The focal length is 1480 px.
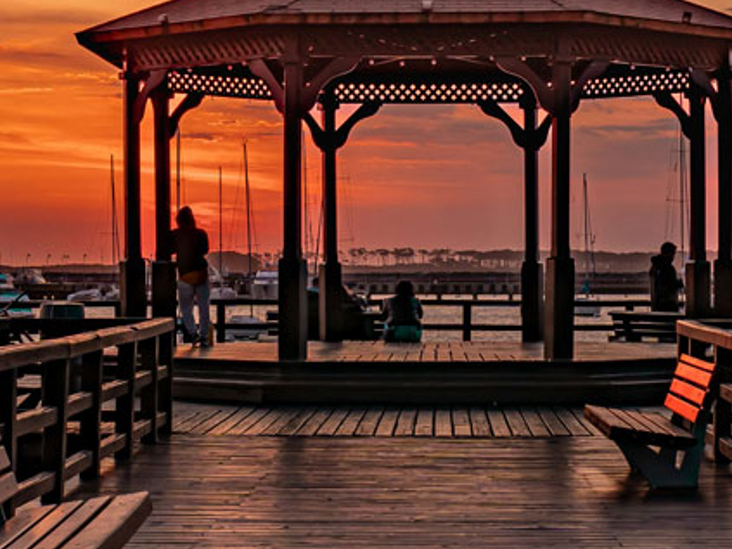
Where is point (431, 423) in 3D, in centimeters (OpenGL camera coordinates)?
(59, -132, -1325)

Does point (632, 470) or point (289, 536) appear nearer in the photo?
point (289, 536)

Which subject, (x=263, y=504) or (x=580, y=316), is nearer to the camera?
(x=263, y=504)

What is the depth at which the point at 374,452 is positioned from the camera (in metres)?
11.4

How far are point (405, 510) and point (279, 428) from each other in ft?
13.9

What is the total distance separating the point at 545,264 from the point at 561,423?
2654 millimetres

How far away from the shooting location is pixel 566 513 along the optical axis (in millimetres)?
8698

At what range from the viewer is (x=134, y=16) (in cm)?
1639

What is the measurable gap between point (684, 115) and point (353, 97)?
180 inches

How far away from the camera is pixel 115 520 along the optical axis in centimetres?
612

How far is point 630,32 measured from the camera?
15310 mm

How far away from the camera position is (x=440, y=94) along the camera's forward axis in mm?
19132

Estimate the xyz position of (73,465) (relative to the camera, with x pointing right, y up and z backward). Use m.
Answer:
(-1.84, -1.19, -9.46)

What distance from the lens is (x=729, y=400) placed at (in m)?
10.6

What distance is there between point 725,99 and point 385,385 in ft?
17.0

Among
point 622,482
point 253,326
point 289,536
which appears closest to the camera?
point 289,536

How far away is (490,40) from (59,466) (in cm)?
765

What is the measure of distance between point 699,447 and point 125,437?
4163 mm

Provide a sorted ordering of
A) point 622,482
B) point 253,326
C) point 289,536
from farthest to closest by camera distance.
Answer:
point 253,326 > point 622,482 > point 289,536

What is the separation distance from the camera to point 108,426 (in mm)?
14905

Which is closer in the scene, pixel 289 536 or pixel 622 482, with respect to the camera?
pixel 289 536

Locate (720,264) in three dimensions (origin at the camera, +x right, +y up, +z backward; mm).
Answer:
(4049, 119, -16761)

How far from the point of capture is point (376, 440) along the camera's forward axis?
12156mm
